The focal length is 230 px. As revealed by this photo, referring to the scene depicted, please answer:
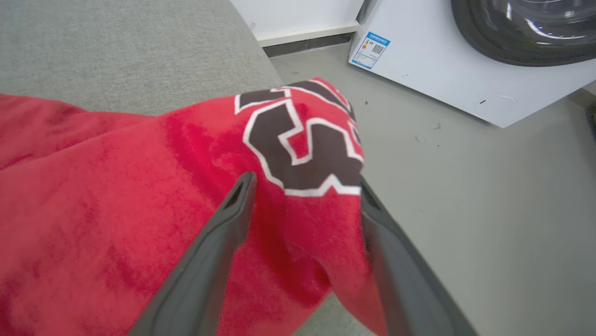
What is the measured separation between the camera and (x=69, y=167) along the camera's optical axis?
0.357 feet

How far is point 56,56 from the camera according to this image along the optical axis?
0.482 ft

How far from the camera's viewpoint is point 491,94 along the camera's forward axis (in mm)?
831

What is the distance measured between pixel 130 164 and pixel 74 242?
0.143 ft

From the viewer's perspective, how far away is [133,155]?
0.391ft

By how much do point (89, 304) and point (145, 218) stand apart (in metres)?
0.044

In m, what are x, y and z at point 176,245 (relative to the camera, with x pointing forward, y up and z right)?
(0.117, -0.041, -0.063)

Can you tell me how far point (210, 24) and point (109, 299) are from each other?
22.3 cm

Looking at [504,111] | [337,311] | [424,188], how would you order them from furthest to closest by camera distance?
[504,111], [424,188], [337,311]

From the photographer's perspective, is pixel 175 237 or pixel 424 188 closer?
pixel 175 237

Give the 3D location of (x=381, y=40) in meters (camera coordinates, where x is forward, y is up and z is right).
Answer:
(0.770, 0.428, 0.288)

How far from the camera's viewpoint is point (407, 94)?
36.92 inches

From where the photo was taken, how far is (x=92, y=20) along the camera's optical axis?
0.169 metres

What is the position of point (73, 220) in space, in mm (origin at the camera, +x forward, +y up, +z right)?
(106, -27, -108)

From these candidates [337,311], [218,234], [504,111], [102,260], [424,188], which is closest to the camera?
[218,234]

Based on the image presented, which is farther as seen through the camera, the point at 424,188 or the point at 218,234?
the point at 424,188

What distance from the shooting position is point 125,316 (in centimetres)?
10.1

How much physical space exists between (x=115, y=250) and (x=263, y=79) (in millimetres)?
162

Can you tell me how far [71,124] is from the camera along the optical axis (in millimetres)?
117

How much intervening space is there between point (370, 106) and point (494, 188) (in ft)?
1.706

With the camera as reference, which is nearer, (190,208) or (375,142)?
(190,208)

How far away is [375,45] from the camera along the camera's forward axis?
78.9 centimetres
